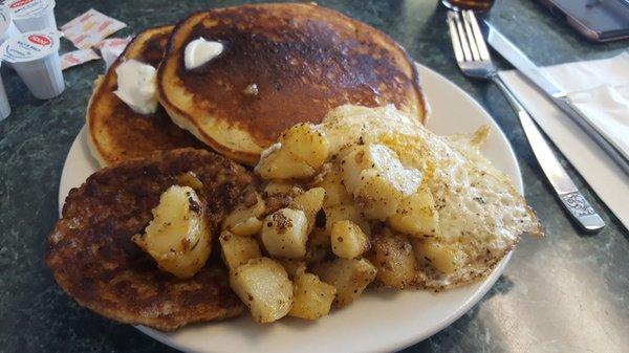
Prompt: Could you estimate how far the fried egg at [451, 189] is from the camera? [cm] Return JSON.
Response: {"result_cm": 38.8}

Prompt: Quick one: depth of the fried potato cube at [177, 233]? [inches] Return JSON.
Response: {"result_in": 13.8}

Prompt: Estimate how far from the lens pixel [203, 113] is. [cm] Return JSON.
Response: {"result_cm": 42.8}

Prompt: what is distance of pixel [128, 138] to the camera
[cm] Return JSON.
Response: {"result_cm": 43.2}

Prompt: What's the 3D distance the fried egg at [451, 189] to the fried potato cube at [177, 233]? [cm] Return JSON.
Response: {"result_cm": 13.1}

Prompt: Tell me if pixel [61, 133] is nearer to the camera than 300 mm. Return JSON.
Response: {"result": false}

